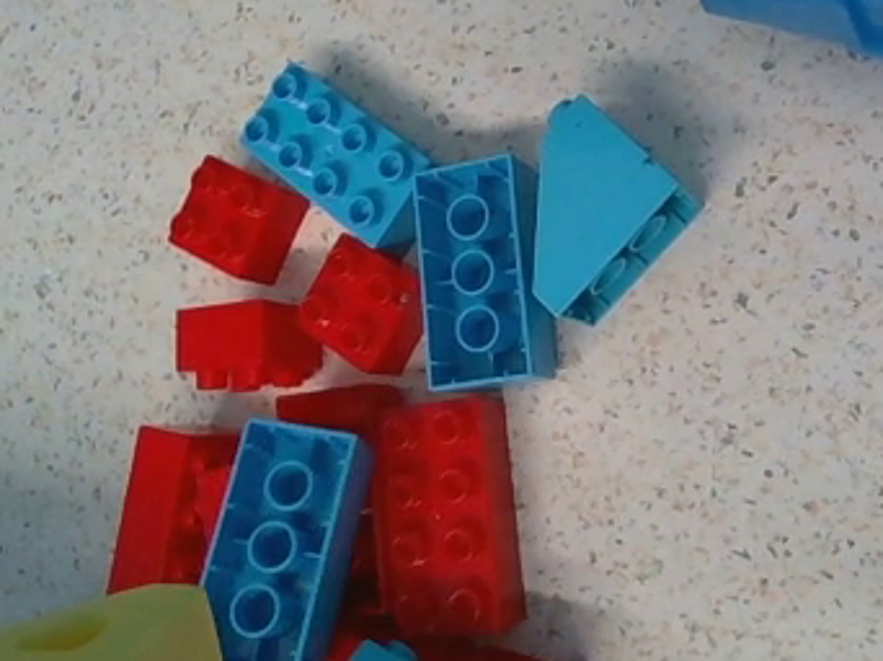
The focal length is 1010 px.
Question: Are the gripper fingertips closer than 230 millimetres to the light blue sloped brick @ column 605, row 210? Write 1 for yes and 0 for no.
Answer: 1

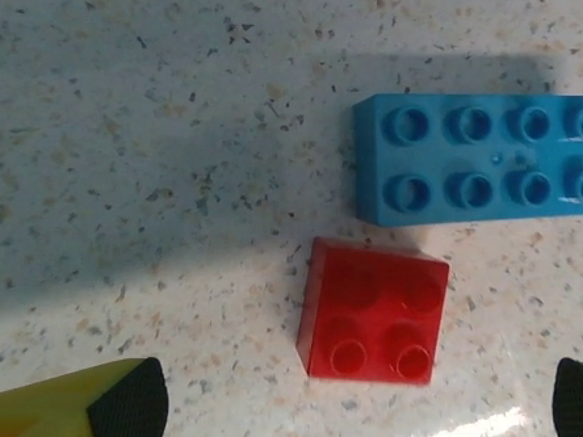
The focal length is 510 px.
Question: Are the gripper fingertips closer than 48 millimetres to the light blue two-by-four brick @ column 478, row 159? Write 1 for yes and 0 for no.
Answer: 0

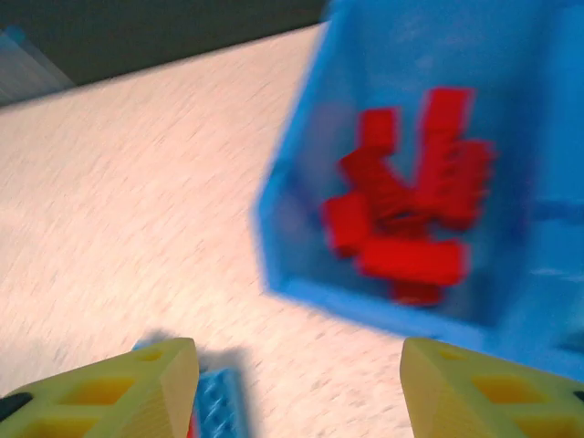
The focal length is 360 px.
Question: Are the gripper fingertips closer than 200 millimetres to the tray @ column 296, row 164? Write 1 for yes and 0 for no.
Answer: 1

